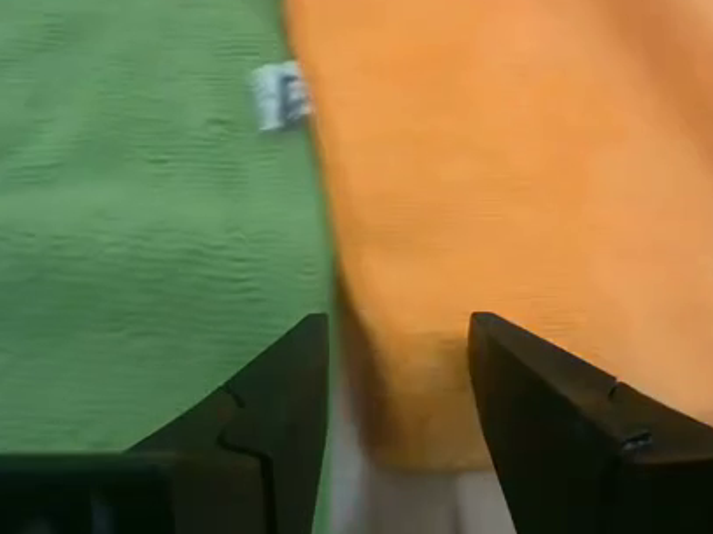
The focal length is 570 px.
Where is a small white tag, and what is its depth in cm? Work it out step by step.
Position in the image: (279, 83)
Edges: (256, 101), (306, 88)
Size in the image = √((306 - 256)² + (101 - 88)²) = 52 px
Physical size ≈ 1.4 cm
Depth = focal length × physical size / size in the image = 570 × 1.4 / 52 = 15.3 cm
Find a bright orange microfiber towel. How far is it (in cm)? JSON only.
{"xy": [610, 91], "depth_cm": 18.2}
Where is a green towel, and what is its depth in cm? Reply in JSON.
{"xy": [56, 256], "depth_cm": 11.8}
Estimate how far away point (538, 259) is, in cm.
14.3
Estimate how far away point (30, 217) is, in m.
0.121
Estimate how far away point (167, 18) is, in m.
0.161
